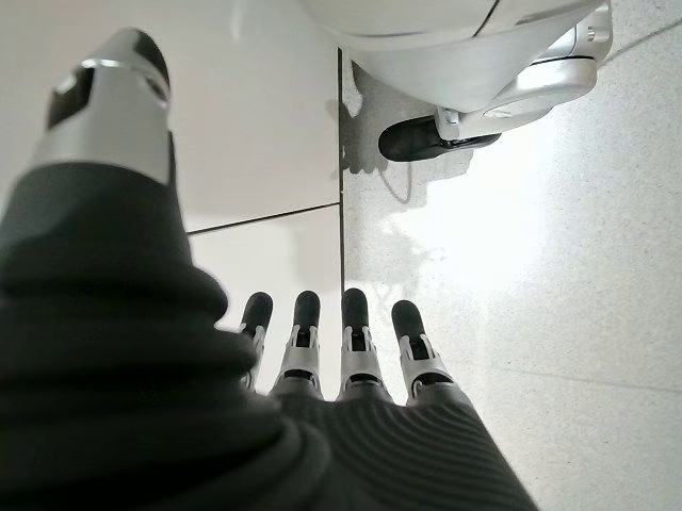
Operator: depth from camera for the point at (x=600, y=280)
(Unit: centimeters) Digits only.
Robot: 54.6
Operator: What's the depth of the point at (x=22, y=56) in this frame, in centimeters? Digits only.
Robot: 14.6
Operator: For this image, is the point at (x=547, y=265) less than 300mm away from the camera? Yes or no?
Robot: No.
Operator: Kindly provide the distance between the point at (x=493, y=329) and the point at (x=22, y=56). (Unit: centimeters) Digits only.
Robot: 68.1
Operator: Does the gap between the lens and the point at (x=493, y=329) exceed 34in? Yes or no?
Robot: No.
